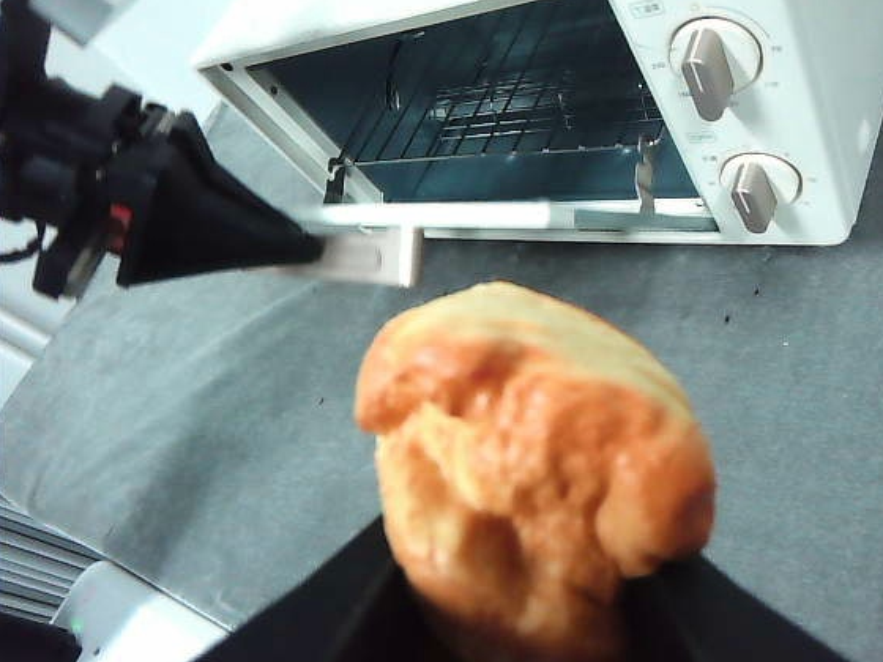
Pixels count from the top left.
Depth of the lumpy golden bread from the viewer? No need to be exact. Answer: 8cm
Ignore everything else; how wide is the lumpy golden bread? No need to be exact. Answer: 4cm
